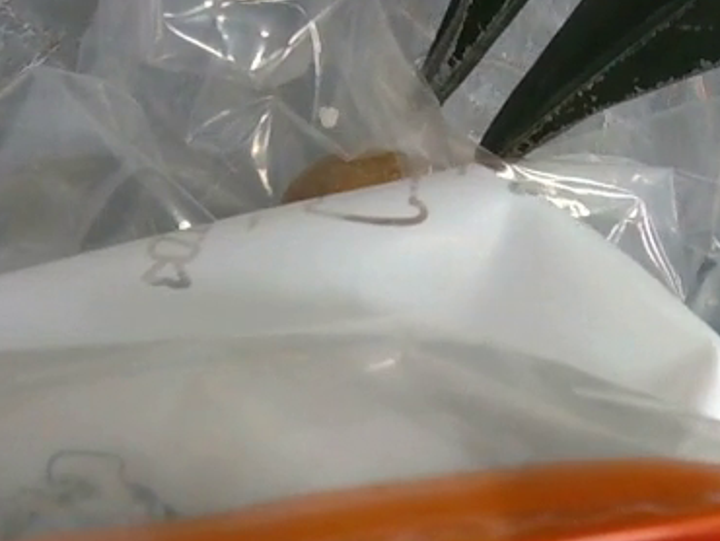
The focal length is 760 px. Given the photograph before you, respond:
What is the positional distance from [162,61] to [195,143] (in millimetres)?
21

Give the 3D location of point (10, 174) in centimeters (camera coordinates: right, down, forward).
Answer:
(-7.1, -1.9, 16.1)

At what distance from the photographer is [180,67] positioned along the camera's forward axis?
0.621 ft

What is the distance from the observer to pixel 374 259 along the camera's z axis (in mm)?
111

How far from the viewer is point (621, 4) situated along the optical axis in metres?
0.13

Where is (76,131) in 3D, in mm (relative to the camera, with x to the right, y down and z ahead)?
(-61, -30, 171)

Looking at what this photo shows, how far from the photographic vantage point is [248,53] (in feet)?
0.66

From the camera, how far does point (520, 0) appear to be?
13.3cm

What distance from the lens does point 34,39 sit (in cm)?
17.1

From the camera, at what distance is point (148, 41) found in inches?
7.37

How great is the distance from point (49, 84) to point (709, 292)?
9.59 inches

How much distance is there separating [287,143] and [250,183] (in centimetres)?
1.6

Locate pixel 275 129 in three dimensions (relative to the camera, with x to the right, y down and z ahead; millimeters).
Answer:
(-21, -35, 198)

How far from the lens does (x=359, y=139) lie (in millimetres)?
208

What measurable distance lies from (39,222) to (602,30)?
0.12 metres

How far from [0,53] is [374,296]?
109mm

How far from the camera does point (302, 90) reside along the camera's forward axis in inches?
8.10

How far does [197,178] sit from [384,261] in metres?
0.09
